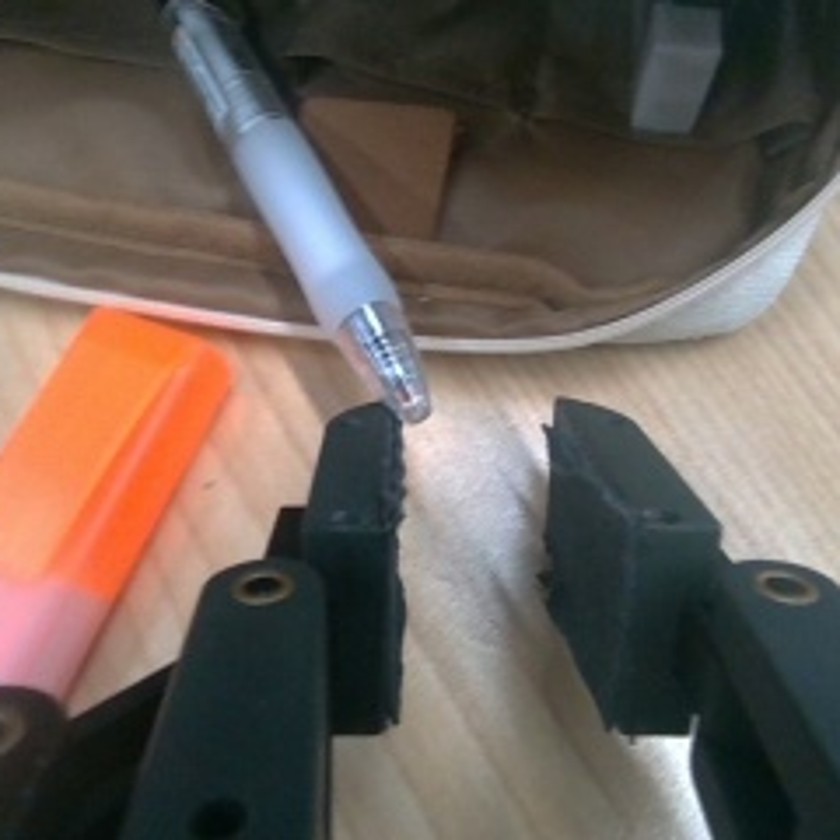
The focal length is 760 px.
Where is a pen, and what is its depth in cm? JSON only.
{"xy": [334, 264], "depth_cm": 9.2}
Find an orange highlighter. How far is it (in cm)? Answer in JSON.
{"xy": [8, 603], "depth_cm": 9.9}
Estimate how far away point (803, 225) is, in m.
0.11
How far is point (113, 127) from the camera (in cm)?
13.6
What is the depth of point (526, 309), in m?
0.11
